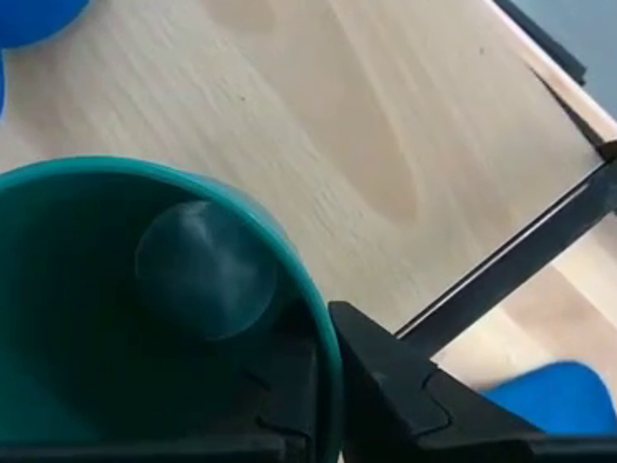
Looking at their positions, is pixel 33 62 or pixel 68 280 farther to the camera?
pixel 33 62

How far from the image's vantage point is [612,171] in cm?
17.7

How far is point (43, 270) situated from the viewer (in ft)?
0.394

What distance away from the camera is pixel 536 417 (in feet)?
1.170

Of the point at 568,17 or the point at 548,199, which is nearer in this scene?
the point at 548,199

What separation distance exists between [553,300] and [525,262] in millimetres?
214

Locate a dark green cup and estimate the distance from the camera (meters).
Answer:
[53, 316], 0.126 meters

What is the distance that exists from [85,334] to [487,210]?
0.148 m

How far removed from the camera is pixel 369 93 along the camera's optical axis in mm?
203

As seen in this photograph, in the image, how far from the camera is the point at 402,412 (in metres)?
0.065

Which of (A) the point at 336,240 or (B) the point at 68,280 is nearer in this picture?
(B) the point at 68,280

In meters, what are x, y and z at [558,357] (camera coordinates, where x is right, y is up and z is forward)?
(0.166, -0.085, 0.366)

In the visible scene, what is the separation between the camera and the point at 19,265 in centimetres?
11.0

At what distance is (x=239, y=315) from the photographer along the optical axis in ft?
0.536

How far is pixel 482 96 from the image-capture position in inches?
8.09

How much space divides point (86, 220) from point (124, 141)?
8.1 cm

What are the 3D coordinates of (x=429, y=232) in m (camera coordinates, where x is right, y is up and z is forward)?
(0.045, 0.000, 0.206)

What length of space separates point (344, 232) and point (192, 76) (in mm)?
82
